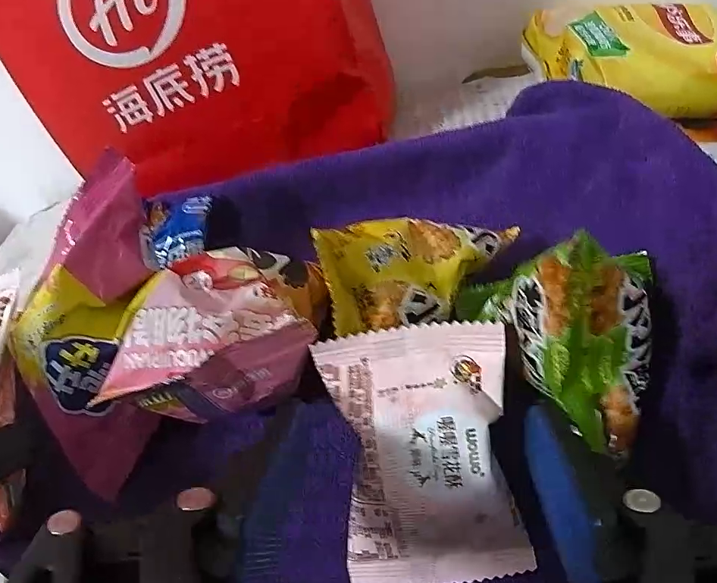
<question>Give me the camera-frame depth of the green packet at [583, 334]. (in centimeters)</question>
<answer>Looks like 10.1 cm.</answer>
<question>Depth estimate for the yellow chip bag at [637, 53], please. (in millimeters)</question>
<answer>Roughly 202 mm.</answer>
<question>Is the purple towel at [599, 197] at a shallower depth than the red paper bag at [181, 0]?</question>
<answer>Yes</answer>
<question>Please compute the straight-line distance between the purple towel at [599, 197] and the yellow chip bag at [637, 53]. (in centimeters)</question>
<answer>11.9 cm or so.</answer>
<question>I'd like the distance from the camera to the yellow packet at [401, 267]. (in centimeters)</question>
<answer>The depth is 13.9 cm.</answer>
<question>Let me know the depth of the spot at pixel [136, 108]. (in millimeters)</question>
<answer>Close to 249 mm.</answer>
